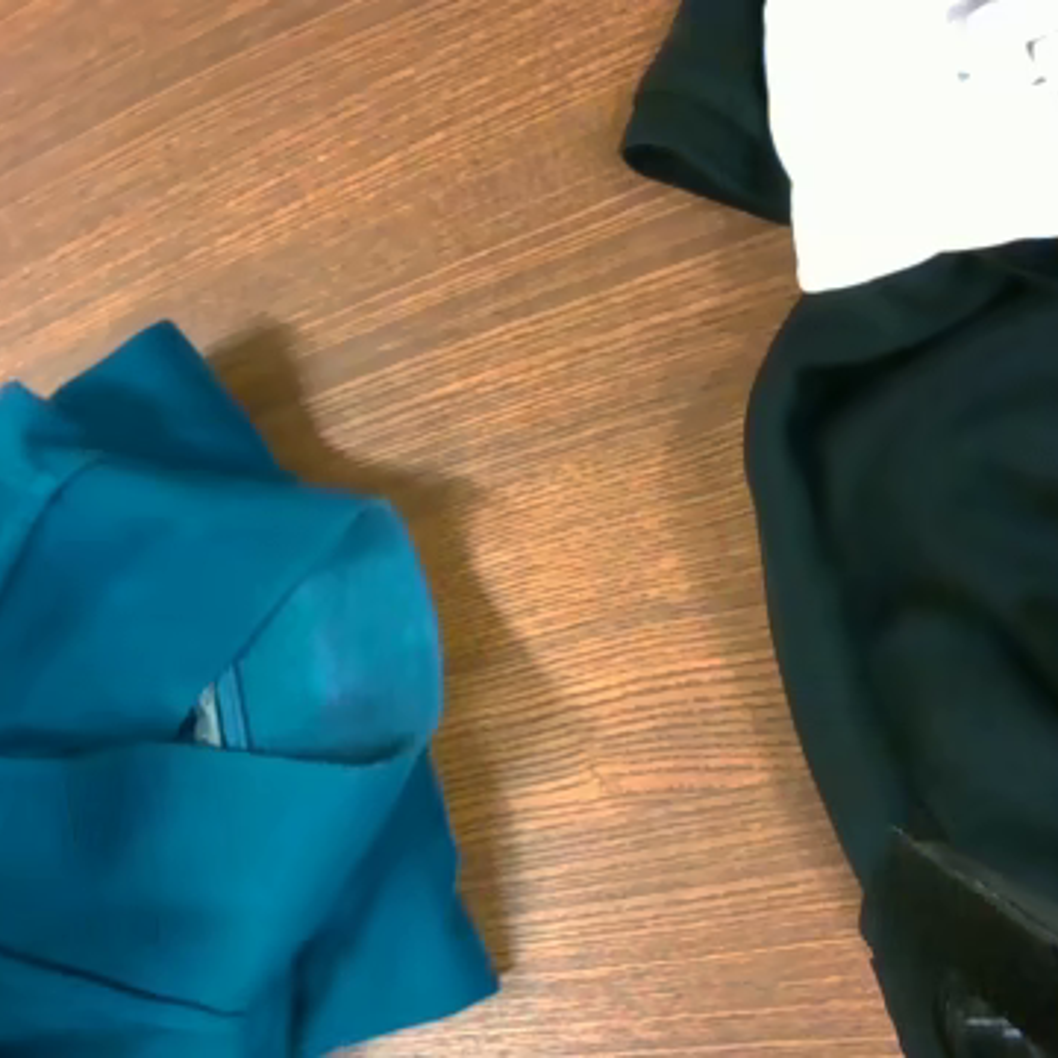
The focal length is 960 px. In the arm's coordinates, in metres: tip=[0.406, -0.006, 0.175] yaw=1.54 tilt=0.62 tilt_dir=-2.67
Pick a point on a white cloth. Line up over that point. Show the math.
White cloth: at (983, 121)
Spot straight below the gripper: (644, 719)
Gap right in the picture ≈ 0.084 m
Gap up in the picture ≈ 0.143 m
Picture right, in the arm's axes = (cos(yaw), sin(yaw)) = (cos(1.54), sin(1.54)) = (0.031, 1.000)
Picture up, in the arm's axes = (-sin(yaw), cos(yaw)) = (-1.000, 0.031)
Move = gap right * picture right + gap up * picture up = 0.084 * (0.031, 1.000) + 0.143 * (-1.000, 0.031) = (-0.140, 0.088) m
Target = tip + move = (0.406, -0.006) + (-0.140, 0.088) = (0.266, 0.082) m
Length of the move = sqrt((-0.140)^2 + 0.088^2) = 0.165 m
Lined up before the move (within 0.02 m)? 0.165 >= 0.02, so no
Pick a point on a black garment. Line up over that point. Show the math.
Black garment: at (1015, 633)
Spot straight below the gripper: (644, 719)
Gap right in the picture ≈ 0.090 m
Gap up in the picture ≈ 0.025 m
Picture right, in the arm's axes = (cos(yaw), sin(yaw)) = (cos(1.54), sin(1.54)) = (0.031, 1.000)
Picture up, in the arm's axes = (-sin(yaw), cos(yaw)) = (-1.000, 0.031)
Move = gap right * picture right + gap up * picture up = 0.090 * (0.031, 1.000) + 0.025 * (-1.000, 0.031) = (-0.022, 0.091) m
Target = tip + move = (0.406, -0.006) + (-0.022, 0.091) = (0.384, 0.085) m
Length of the move = sqrt((-0.022)^2 + 0.091^2) = 0.094 m
Lined up before the move (within 0.02 m)? 0.094 >= 0.02, so no
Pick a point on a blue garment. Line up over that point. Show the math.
Blue garment: at (95, 650)
Spot straight below the gripper: (644, 719)
Gap right in the picture ≈ -0.163 m
Gap up in the picture ≈ 0.017 m
Picture right, in the arm's axes = (cos(yaw), sin(yaw)) = (cos(1.54), sin(1.54)) = (0.031, 1.000)
Picture up, in the arm's axes = (-sin(yaw), cos(yaw)) = (-1.000, 0.031)
Move = gap right * picture right + gap up * picture up = -0.163 * (0.031, 1.000) + 0.017 * (-1.000, 0.031) = (-0.022, -0.162) m
Target = tip + move = (0.406, -0.006) + (-0.022, -0.162) = (0.384, -0.168) m
Length of the move = sqrt((-0.022)^2 + (-0.162)^2) = 0.163 m
Lined up before the move (within 0.02 m)? 0.163 >= 0.02, so no
